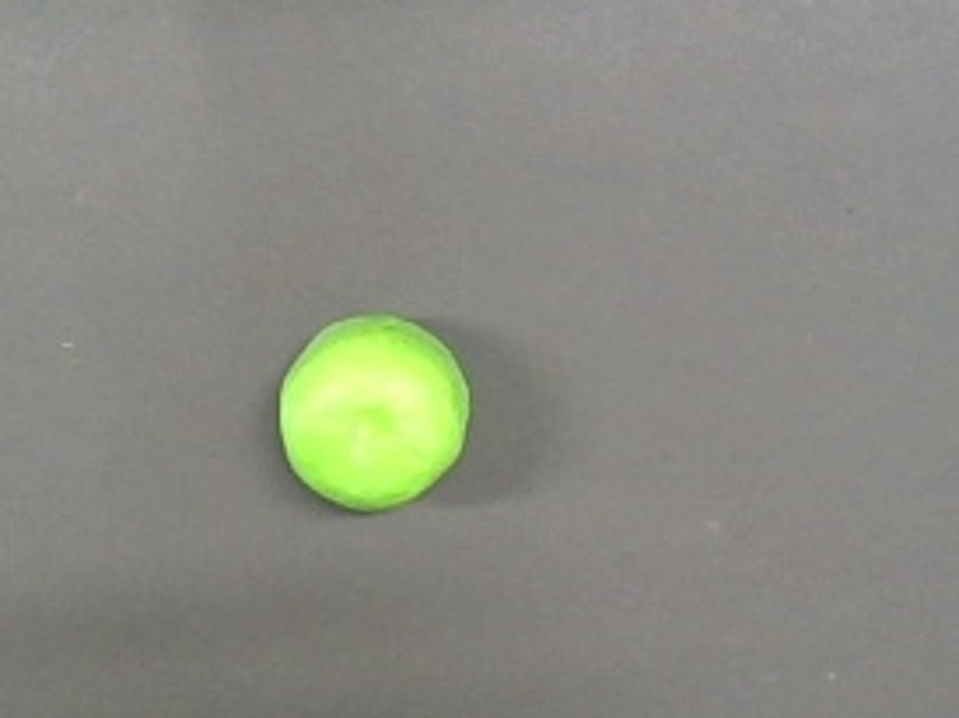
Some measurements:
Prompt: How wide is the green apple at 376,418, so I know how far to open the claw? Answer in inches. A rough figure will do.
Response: about 3 in

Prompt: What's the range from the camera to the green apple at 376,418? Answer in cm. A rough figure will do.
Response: about 52 cm

